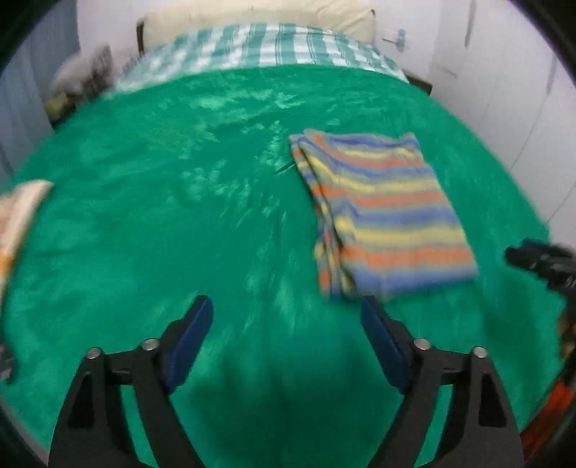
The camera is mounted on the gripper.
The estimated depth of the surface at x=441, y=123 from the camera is 45.5 cm.
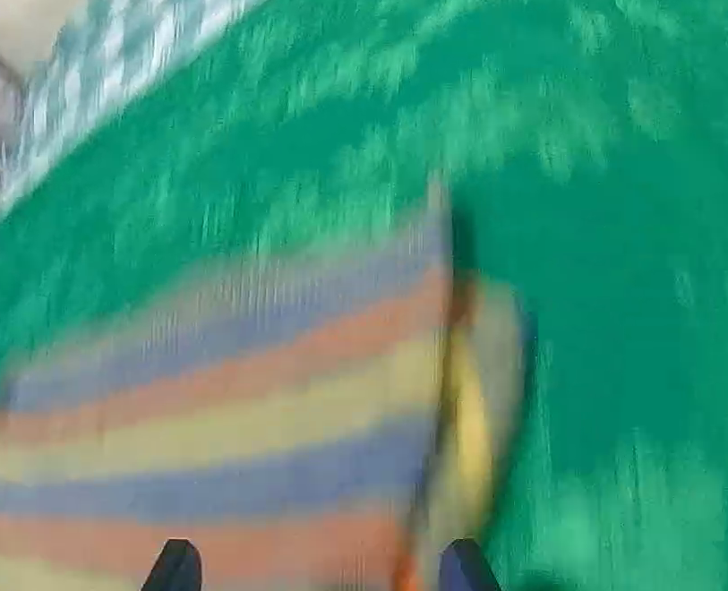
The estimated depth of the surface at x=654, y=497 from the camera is 11.9 cm.
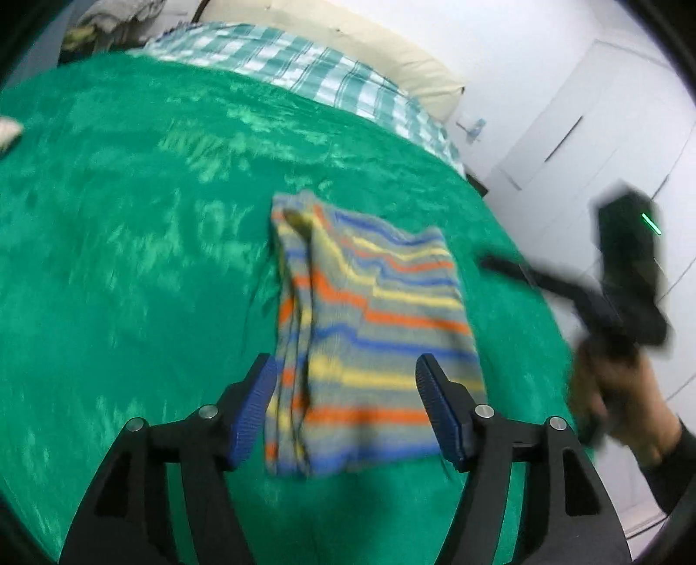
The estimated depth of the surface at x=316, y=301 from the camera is 21.5 cm.
